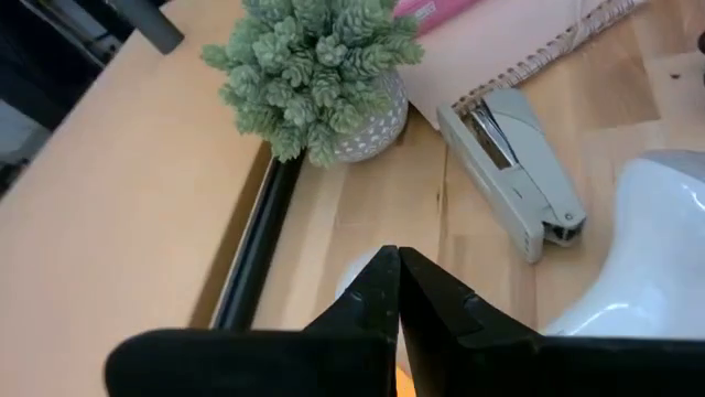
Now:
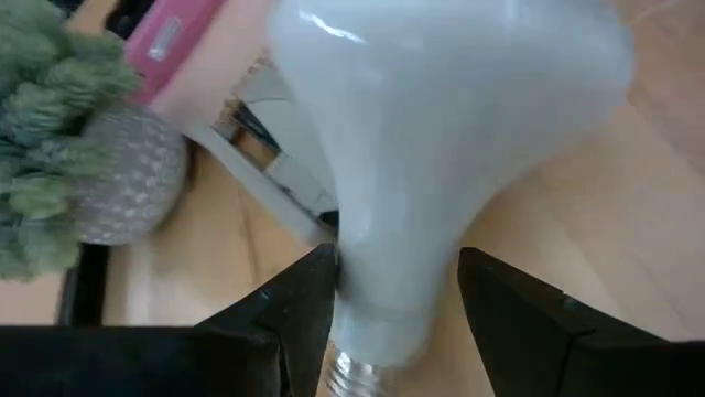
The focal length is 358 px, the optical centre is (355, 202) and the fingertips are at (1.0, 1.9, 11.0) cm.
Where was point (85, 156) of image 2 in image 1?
[376, 101]
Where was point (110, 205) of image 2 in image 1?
[356, 135]
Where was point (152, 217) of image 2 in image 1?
[368, 154]
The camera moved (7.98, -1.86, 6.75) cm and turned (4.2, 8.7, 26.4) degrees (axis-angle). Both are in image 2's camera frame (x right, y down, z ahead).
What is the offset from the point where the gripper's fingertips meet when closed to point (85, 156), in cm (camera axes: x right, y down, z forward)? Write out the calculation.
Match in image 1: (376, 101)
Lens distortion: small
Without the rotation = (376, 101) rotated by (-4.2, -8.7, -26.4) degrees = (282, 140)
Shift in x = 282 − 85 = 197 px
Pixels from centre = 282 − 355 = -73 px
Depth = (focal length × move right − pixels from centre × move ahead) ÷ shift = (358 × 7.98 − (-73) × 6.75) ÷ 197 = (2856.84 − (-492.75)) ÷ 197 = 3349.59 ÷ 197 = 17.0 cm
Right of the camera ≈ -13.0 cm
Down from the camera ≈ -2.2 cm
From the fingertips = (right, down, depth) − fingertips = (-13.0, -2.2, 17.0) − (1.0, 1.9, 11.0) = (-14.0, -4.1, 6.0) cm
Between the fingers? no
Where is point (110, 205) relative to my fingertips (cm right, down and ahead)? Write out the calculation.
Match in image 1: (356, 135)
Lens distortion: small
Without the rotation = (356, 135) rotated by (-4.2, -8.7, -26.4) degrees = (279, 179)
Shift in x = 279 − 110 = 169 px
Pixels from centre = 279 − 355 = -76 px
Depth = (focal length × move right − pixels from centre × move ahead) ÷ shift = (358 × 7.98 − (-76) × 6.75) ÷ 169 = (2856.84 − (-513)) ÷ 169 = 3369.84 ÷ 169 = 19.9 cm
Right of the camera ≈ -13.8 cm
Down from the camera ≈ 0.2 cm
From the fingertips = (right, down, depth) − fingertips = (-13.8, 0.2, 19.9) − (1.0, 1.9, 11.0) = (-14.8, -1.7, 8.9) cm
Between the fingers? no
